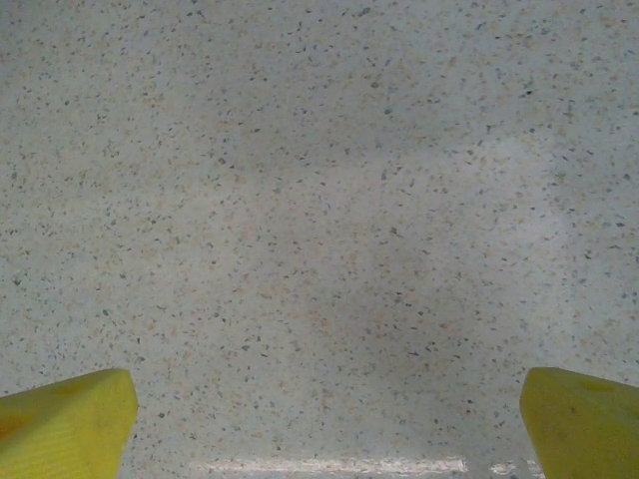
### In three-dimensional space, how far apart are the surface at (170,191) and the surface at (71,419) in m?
0.191m

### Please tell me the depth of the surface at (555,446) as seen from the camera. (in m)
0.082m

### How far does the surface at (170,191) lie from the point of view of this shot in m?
0.244m

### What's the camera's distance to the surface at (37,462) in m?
0.063m

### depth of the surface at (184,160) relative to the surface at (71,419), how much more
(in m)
0.172m

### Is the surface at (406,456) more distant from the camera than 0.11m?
yep

